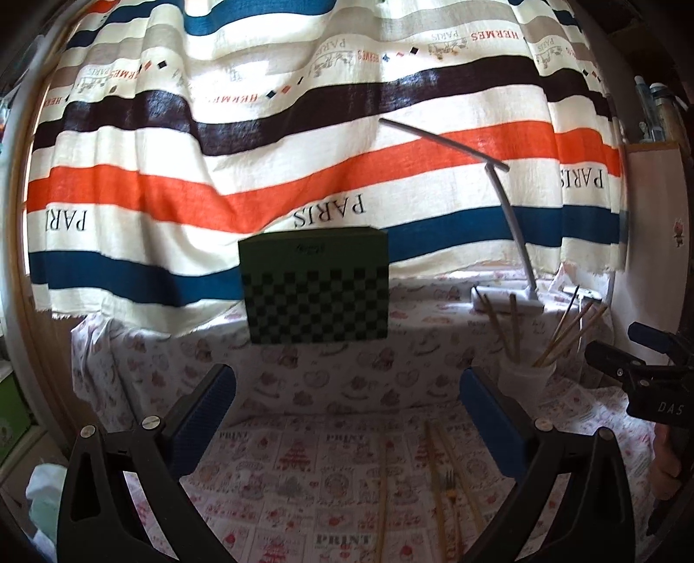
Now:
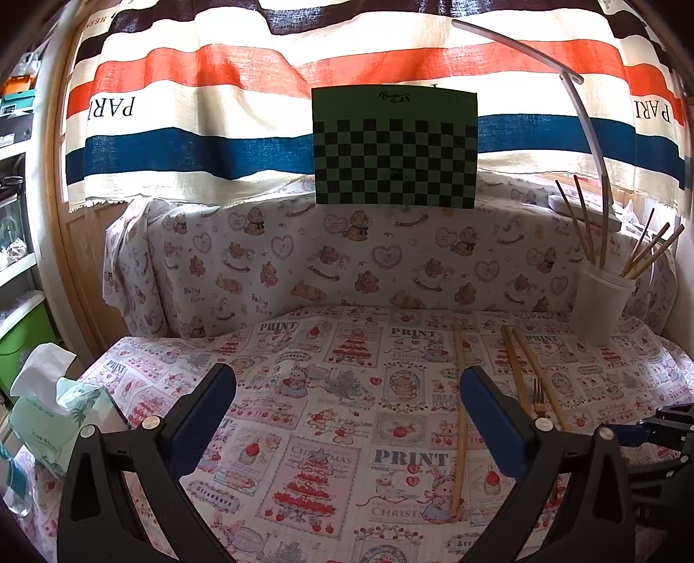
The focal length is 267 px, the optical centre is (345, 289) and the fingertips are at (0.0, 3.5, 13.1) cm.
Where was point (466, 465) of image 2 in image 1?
[385, 542]
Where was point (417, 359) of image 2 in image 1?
[347, 462]
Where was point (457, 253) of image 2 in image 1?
[378, 370]
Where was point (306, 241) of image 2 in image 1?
[248, 369]
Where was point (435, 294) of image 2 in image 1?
[363, 401]
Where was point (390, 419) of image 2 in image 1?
[326, 513]
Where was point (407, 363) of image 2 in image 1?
[338, 466]
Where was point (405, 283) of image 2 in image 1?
[335, 396]
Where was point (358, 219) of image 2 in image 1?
[289, 350]
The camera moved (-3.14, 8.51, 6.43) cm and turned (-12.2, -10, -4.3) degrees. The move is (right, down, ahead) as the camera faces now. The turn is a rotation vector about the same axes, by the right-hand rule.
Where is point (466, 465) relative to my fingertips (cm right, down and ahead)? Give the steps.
Same point in image 1: (385, 542)
Lens distortion: too large to triangulate
Depth ≈ 14.4 cm
Right of the camera ≈ 8.6 cm
Down from the camera ≈ 12.6 cm
Offset = (right, down, depth) - fingertips = (8.6, 12.6, 14.4) - (0.0, 3.5, 13.1) = (8.6, 9.1, 1.3) cm
Between the fingers? no
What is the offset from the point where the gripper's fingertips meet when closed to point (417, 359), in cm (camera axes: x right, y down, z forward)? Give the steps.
Same point in image 1: (347, 462)
Lens distortion: too large to triangulate
Depth ≈ 26.0 cm
Right of the camera ≈ 7.4 cm
Down from the camera ≈ 7.2 cm
Offset = (right, down, depth) - fingertips = (7.4, 7.2, 26.0) - (0.0, 3.5, 13.1) = (7.4, 3.7, 12.9) cm
Between the fingers? no
